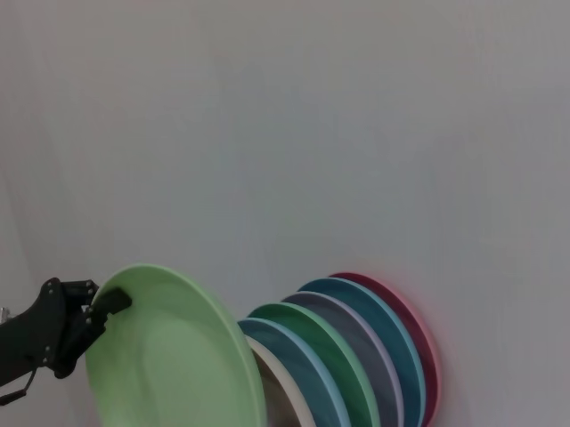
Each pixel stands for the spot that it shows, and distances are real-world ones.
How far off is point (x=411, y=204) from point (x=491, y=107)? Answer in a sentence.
My estimate is 117 mm.
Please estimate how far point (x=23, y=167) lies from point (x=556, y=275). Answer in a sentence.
They're about 1132 mm apart.
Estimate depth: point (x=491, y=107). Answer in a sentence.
That's 449 mm.
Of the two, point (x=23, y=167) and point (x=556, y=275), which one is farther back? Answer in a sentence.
Point (x=23, y=167) is the more distant one.
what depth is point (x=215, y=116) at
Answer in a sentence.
Its depth is about 708 mm.
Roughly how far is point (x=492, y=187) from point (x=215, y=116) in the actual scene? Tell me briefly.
About 380 mm, straight-line.
